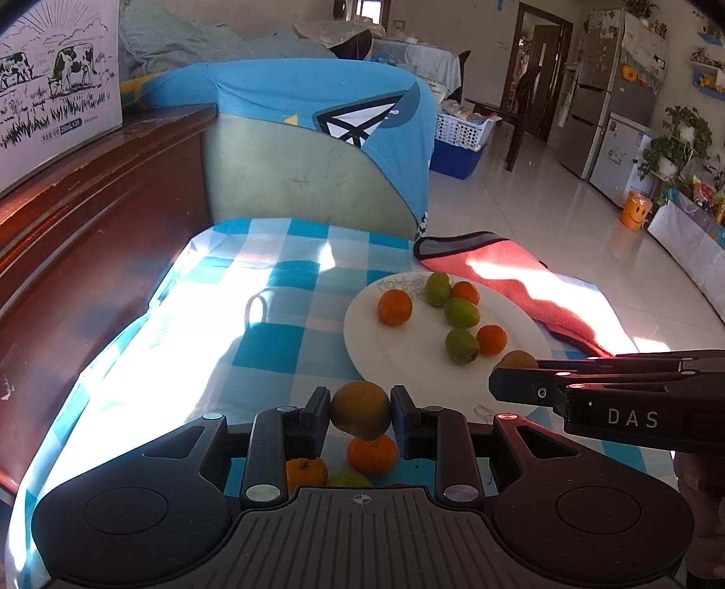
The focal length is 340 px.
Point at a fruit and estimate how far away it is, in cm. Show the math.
Pixel: (361, 412)
Edges: (350, 434), (374, 383)
Apparent size = sqrt((374 - 350)^2 + (434 - 383)^2) = 56 px
Real size: about 2.3 cm
Distance from the camera = focal length * real size / apparent size = 340 * 2.3 / 56 = 14.0 cm
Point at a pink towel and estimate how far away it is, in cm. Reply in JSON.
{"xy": [577, 313], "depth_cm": 34.3}
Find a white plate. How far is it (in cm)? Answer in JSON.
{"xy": [408, 354], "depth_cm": 29.5}
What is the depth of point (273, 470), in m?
0.069
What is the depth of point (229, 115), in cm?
36.7
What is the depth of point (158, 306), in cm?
31.9
